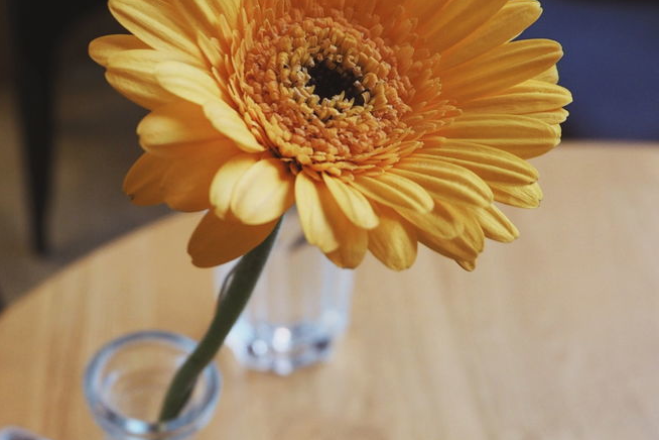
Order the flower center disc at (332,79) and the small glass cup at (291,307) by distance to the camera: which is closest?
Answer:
the flower center disc
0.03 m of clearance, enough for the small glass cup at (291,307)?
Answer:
no
